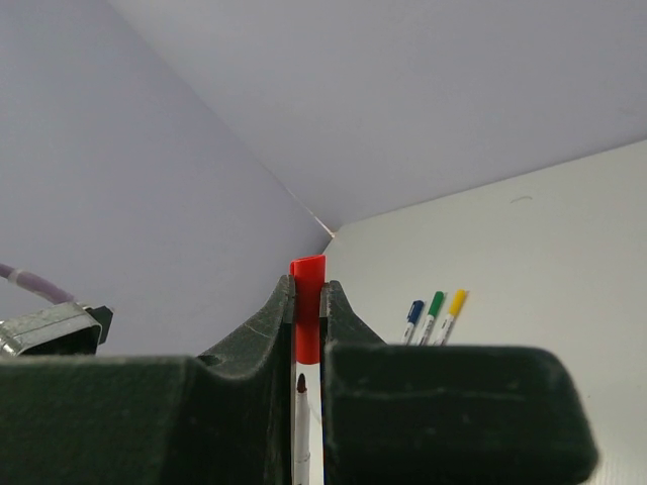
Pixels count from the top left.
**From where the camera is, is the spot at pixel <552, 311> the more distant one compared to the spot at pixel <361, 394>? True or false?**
True

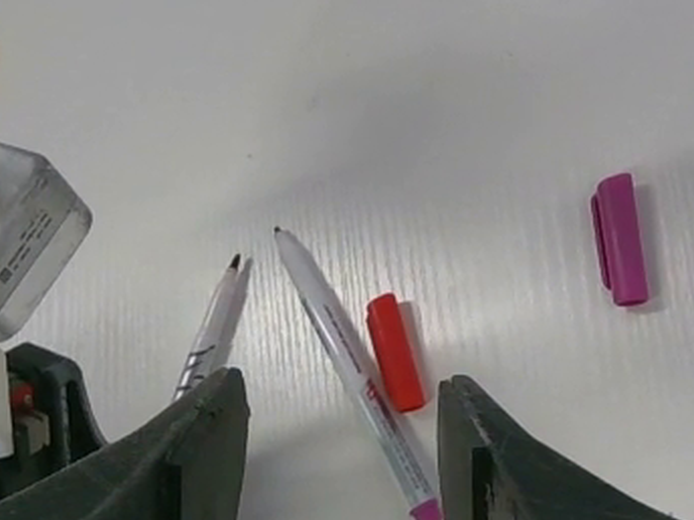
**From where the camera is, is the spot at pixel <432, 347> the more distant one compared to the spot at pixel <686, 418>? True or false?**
True

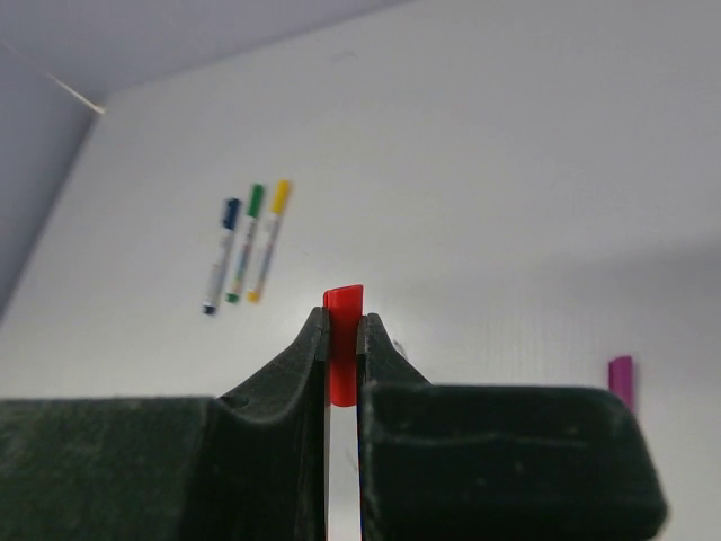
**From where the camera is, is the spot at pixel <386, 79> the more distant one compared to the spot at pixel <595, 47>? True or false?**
True

